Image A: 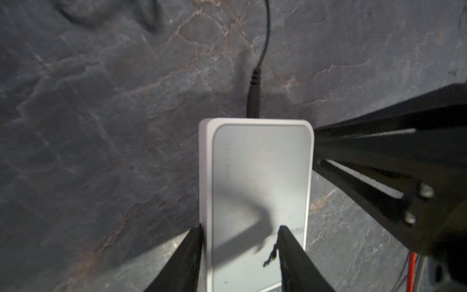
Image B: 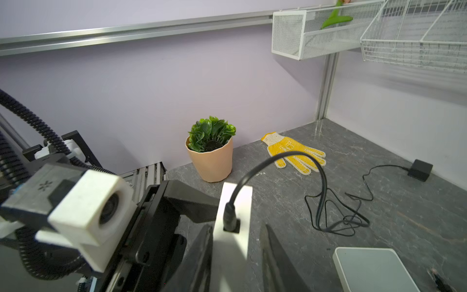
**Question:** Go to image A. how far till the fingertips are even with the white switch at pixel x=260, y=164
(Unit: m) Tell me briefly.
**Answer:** It's 0.016 m.

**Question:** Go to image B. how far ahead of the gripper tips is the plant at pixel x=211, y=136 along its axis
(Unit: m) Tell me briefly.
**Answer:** 0.353 m more.

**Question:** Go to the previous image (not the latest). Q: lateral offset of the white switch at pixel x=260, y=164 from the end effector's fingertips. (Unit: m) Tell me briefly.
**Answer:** That's 0.014 m right.

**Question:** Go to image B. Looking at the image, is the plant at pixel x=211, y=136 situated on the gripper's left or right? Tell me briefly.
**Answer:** The plant at pixel x=211, y=136? left.

